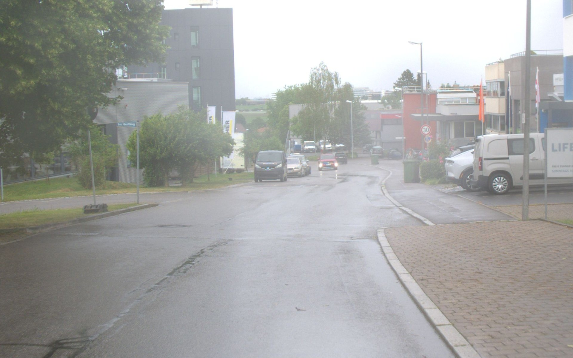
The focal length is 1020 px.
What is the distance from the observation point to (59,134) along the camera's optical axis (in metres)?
20.4

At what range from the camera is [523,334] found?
8426mm

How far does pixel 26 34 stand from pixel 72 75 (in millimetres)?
2052

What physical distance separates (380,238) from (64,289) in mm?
8976

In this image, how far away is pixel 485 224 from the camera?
852 inches

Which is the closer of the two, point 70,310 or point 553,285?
point 70,310

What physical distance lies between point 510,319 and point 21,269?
23.8 feet

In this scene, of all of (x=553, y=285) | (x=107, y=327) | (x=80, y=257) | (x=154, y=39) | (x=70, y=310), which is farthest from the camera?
(x=154, y=39)

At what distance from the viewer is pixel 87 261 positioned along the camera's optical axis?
49.3 ft

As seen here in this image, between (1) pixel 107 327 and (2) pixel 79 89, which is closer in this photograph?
(1) pixel 107 327

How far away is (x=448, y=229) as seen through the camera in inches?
781

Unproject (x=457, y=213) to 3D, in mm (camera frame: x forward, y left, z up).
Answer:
(24401, -4134, -910)

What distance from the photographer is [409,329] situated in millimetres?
9134

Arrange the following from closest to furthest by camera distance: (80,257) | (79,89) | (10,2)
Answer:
(80,257) < (10,2) < (79,89)

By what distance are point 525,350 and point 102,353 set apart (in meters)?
3.28

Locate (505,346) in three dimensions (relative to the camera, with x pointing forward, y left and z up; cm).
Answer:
(803, -173, -133)

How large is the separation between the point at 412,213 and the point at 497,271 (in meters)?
13.4

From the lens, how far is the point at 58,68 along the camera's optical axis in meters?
18.9

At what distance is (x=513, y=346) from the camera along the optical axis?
7.95 metres

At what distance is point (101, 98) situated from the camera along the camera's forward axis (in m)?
22.0

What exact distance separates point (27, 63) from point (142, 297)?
7.88 m

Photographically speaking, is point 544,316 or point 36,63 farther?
point 36,63

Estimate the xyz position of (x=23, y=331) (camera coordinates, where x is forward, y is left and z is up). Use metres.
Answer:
(8.83, 2.26, -1.34)
